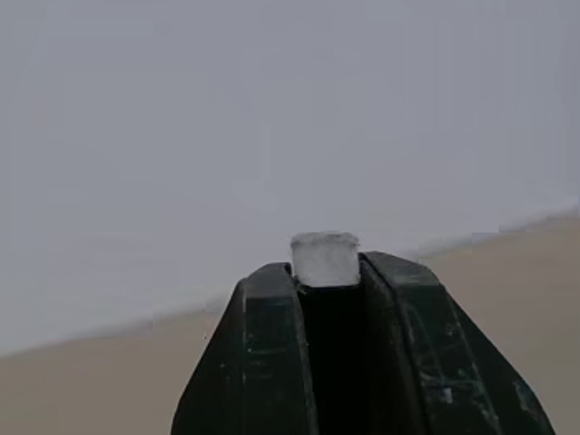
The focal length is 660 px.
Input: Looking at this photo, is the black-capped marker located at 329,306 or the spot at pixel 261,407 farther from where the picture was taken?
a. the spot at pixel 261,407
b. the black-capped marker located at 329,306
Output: b.
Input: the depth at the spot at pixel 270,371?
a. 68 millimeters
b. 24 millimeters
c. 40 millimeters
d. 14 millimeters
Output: a.
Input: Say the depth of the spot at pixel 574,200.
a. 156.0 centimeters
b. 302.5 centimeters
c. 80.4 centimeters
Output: c.
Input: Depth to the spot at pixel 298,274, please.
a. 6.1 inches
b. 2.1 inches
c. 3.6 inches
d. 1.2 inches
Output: c.
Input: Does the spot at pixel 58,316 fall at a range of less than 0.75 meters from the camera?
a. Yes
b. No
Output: a.
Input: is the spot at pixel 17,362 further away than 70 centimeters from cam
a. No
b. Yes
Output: a.
